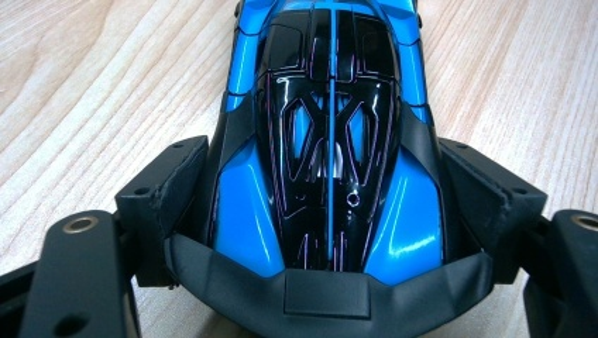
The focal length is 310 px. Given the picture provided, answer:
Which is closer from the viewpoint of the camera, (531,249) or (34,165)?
(531,249)

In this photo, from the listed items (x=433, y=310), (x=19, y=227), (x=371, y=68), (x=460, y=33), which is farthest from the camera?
(x=460, y=33)

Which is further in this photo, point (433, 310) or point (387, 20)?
point (387, 20)

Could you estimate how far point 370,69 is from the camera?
3.08 inches

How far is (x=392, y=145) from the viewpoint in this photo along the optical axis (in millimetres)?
74

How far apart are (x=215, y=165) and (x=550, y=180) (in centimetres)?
11.7

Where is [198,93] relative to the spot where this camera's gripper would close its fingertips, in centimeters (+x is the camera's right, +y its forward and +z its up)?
(-4.5, 1.5, 2.6)

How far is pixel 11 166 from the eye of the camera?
0.354 ft

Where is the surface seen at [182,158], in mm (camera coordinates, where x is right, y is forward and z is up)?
(-29, 75, 3)

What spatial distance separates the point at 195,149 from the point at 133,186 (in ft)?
0.066

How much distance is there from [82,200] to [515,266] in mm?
126

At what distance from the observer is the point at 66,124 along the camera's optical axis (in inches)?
4.55

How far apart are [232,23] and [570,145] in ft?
0.487

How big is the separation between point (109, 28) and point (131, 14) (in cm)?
1.2

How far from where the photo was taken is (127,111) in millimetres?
118

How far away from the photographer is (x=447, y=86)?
0.127 meters

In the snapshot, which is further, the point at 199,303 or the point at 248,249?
the point at 199,303

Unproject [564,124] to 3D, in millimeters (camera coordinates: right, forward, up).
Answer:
(105, 120, 18)

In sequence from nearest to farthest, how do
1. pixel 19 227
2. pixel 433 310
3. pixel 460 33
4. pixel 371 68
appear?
1. pixel 433 310
2. pixel 371 68
3. pixel 19 227
4. pixel 460 33

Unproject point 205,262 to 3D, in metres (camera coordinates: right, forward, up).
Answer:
(-0.019, 0.062, -0.019)

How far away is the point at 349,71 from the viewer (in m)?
0.077

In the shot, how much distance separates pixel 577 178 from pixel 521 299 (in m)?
0.053

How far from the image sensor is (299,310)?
56 millimetres

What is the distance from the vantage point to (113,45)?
133 mm

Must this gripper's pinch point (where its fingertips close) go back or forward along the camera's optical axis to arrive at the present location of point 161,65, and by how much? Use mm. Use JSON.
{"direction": "forward", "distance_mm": 21}

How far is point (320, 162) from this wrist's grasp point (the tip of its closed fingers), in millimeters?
37

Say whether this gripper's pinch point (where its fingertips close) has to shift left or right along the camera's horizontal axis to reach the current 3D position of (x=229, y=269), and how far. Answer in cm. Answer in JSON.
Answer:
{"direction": "left", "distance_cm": 1.9}
